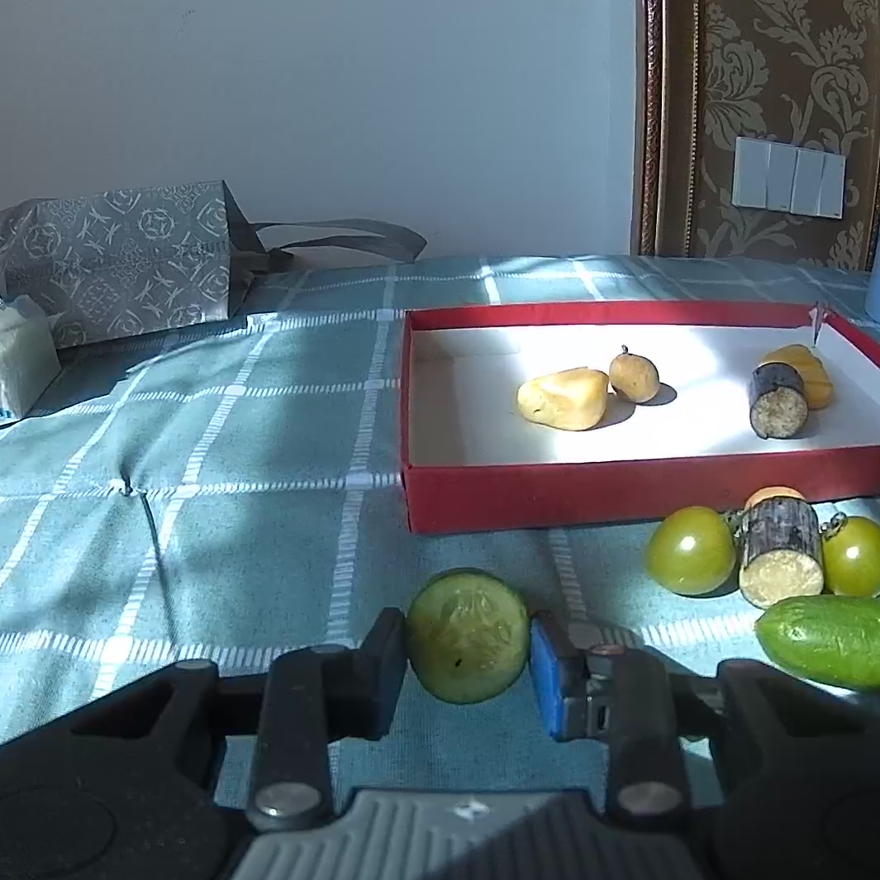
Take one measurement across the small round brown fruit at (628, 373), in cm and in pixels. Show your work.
Real size ~ 3.1 cm
Edges: (610, 362), (658, 391)
Size in the image = sqrt((658 - 610)**2 + (391 - 362)**2) = 56 px
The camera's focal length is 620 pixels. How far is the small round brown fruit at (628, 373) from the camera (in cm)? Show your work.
Depth = focal length * real size / size in the image = 620 * 3.1 / 56 = 34.3 cm
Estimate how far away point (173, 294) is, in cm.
44.6
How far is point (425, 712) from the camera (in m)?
0.19
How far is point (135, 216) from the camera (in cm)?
41.5
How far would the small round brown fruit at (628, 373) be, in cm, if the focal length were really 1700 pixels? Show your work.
Depth = focal length * real size / size in the image = 1700 * 3.1 / 56 = 94.1 cm
